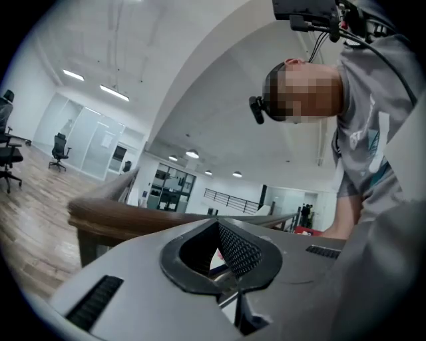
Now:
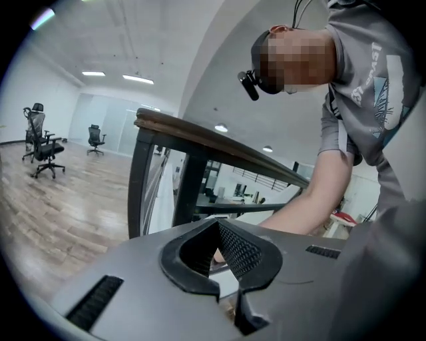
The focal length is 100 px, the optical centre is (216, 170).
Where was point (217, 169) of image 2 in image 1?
[188, 194]
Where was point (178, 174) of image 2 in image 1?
[145, 199]
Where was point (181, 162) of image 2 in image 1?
[149, 186]
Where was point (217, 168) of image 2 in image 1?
[188, 193]
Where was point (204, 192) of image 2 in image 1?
hidden
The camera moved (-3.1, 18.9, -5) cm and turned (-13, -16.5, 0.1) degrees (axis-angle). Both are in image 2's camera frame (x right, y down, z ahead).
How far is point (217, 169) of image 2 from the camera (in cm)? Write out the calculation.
Match in image 1: (188, 194)
Lens distortion: small
Without the rotation = (188, 194) rotated by (13, 16.5, -0.1) degrees = (218, 170)
Parallax in x = 218 - 217 = 1 px, too small to triangulate
Depth ≈ 1023.2 cm
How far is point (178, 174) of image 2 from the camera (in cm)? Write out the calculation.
Match in image 1: (145, 199)
Lens distortion: too large to triangulate
Depth ≈ 831.2 cm
